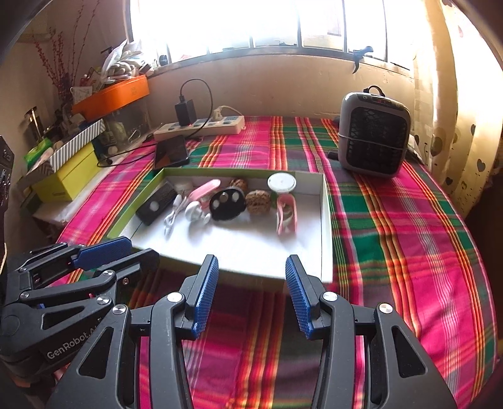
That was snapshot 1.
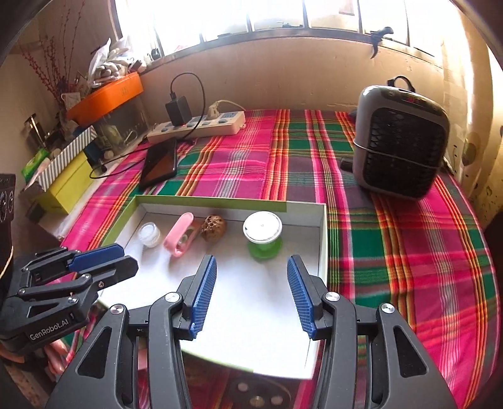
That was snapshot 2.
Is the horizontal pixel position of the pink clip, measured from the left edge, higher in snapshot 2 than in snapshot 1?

No.

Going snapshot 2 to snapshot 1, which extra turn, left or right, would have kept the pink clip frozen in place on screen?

Right.

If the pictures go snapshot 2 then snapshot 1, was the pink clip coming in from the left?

Yes.

